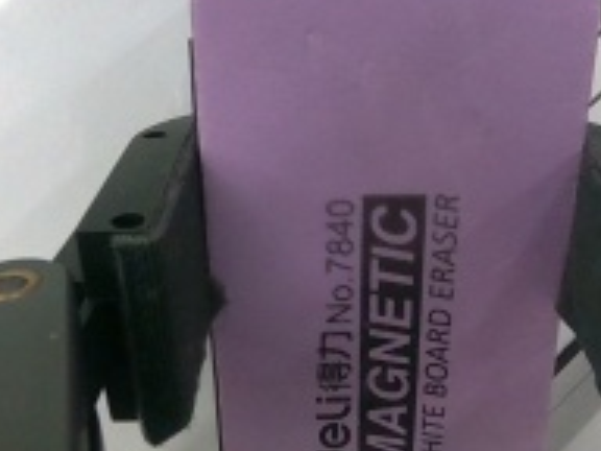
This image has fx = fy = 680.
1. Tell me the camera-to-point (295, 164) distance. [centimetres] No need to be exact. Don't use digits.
nine centimetres
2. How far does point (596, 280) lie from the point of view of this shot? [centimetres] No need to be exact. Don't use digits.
nine centimetres
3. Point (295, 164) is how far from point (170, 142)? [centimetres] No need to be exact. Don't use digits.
two centimetres
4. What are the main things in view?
Purple whiteboard eraser, dark gripper fingers
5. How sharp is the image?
Slightly soft and low resolution
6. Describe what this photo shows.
A close-up shows a purple item with dark printed text running sideways up it. Dark gripper fingers are on its left and right sides. The background is pale and plain, with a few thin dark lines near the right edge.
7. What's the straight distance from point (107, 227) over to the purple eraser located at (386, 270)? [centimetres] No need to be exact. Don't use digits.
four centimetres
